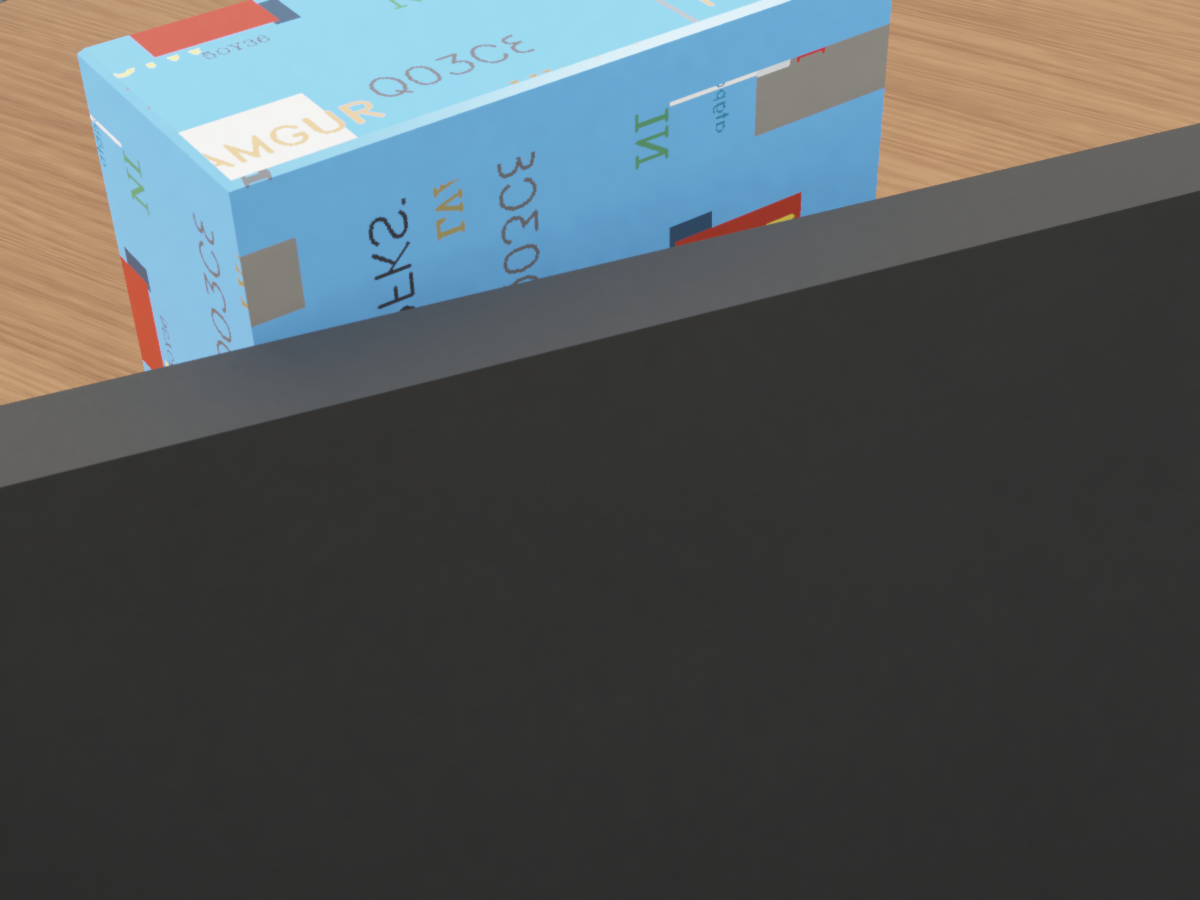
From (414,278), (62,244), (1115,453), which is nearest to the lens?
(414,278)

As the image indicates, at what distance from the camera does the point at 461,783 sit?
0.230m

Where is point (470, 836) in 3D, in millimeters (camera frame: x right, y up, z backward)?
(-16, -49, -236)

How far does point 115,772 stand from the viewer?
0.207 metres

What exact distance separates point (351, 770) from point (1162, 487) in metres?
0.113

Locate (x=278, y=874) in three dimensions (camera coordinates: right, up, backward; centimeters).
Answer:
(-3.9, -5.2, -22.7)

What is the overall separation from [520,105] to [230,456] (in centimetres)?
5.3

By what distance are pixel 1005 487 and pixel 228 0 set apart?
497mm

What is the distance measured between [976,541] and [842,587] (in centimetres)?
1.9

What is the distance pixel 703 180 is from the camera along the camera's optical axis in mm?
232

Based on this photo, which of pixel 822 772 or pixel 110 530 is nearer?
pixel 110 530

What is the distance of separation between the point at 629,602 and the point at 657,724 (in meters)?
0.023

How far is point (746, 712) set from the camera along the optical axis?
24.3cm

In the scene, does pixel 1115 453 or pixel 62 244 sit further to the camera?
pixel 62 244

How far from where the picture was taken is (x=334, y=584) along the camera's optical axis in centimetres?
20.3

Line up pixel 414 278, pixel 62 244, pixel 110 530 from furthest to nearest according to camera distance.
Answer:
pixel 62 244 → pixel 414 278 → pixel 110 530

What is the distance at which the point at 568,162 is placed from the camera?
0.217 meters

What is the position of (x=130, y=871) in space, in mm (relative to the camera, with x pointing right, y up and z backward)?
(-55, -49, -217)

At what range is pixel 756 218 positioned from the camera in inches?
9.50

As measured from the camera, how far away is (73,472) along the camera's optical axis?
0.598 feet

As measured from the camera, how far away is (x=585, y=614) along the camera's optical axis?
0.221 m
